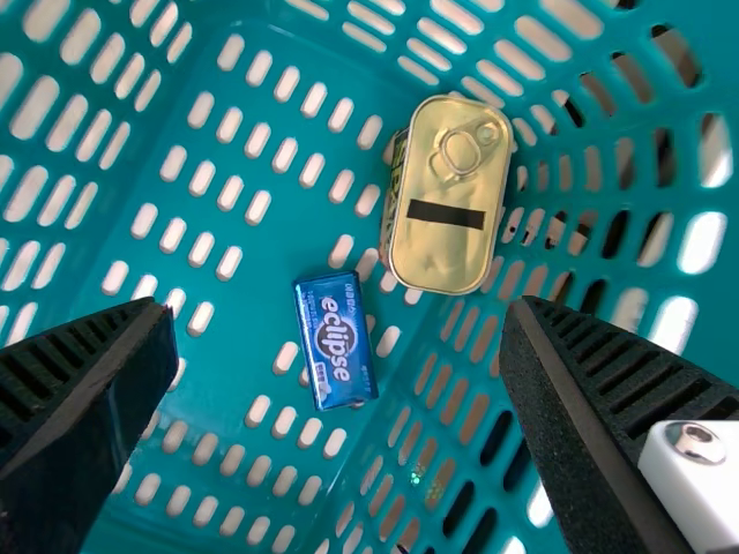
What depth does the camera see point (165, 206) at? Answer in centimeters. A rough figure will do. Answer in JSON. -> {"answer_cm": 26}
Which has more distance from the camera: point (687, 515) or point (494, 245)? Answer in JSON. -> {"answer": "point (494, 245)"}
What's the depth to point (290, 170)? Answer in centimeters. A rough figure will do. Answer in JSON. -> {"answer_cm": 27}
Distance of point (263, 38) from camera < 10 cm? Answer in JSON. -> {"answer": false}
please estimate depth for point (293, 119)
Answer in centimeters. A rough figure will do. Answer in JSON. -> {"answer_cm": 27}
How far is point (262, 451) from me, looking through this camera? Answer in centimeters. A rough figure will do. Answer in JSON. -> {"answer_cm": 28}
